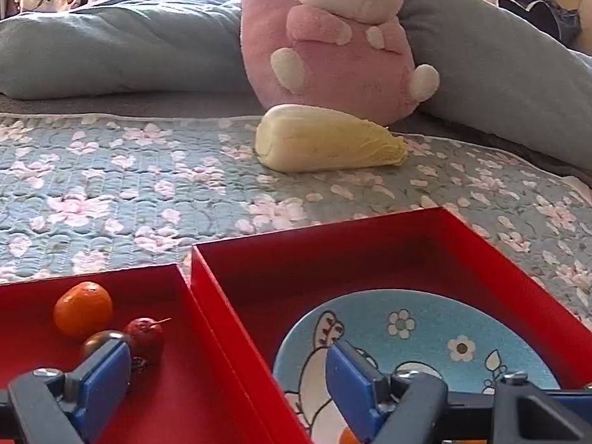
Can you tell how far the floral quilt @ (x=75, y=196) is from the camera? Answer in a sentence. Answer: The floral quilt appears at a camera distance of 0.483 m.
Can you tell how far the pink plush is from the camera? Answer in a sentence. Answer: The pink plush appears at a camera distance of 0.657 m.
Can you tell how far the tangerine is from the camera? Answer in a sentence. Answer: The tangerine appears at a camera distance of 0.302 m.
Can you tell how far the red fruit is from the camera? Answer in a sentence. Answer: The red fruit appears at a camera distance of 0.293 m.
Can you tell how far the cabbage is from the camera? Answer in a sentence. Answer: The cabbage appears at a camera distance of 0.561 m.
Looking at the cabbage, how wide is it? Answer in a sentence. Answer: The cabbage is roughly 0.075 m across.
